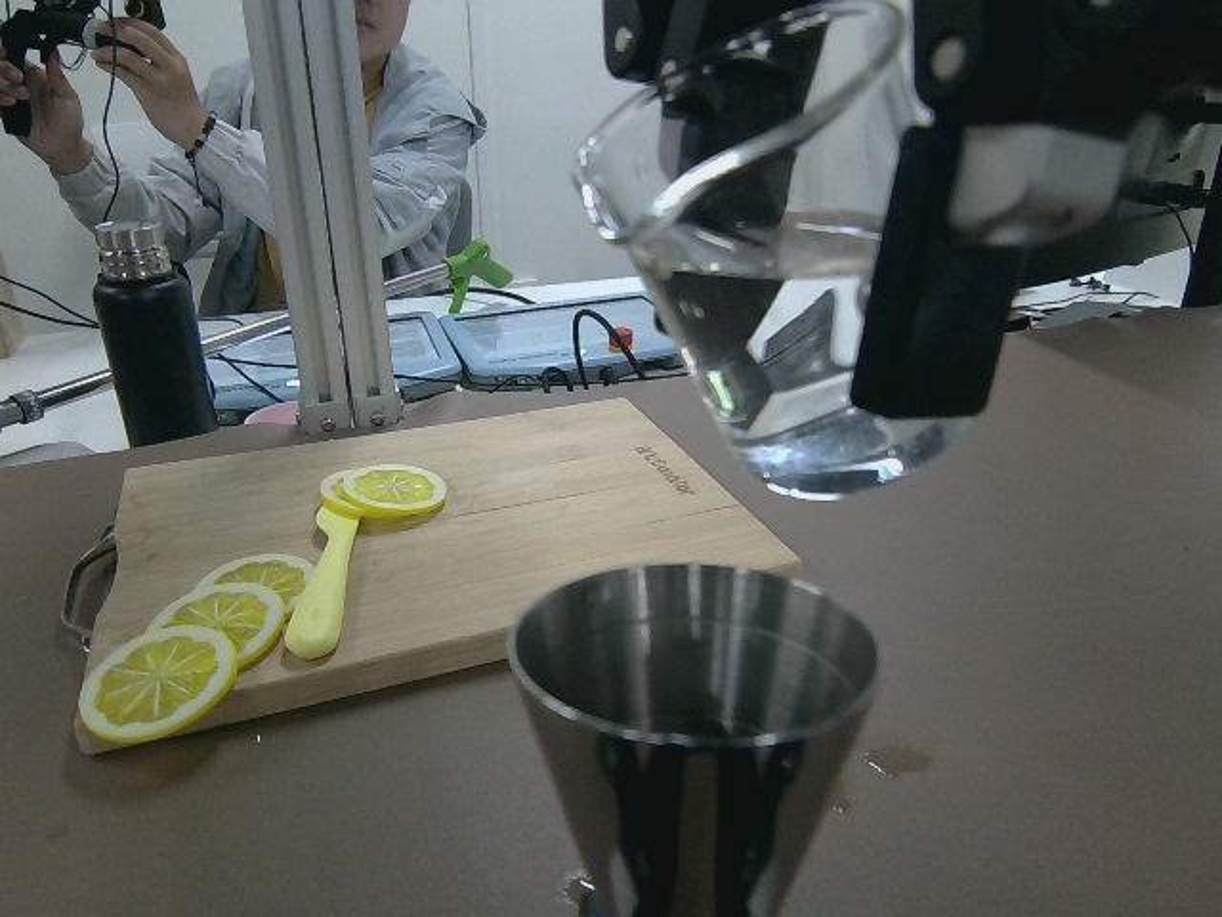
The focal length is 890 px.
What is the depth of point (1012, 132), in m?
0.118
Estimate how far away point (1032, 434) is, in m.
0.633
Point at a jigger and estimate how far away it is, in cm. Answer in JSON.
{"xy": [697, 696], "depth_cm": 23.2}
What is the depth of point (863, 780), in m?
0.341
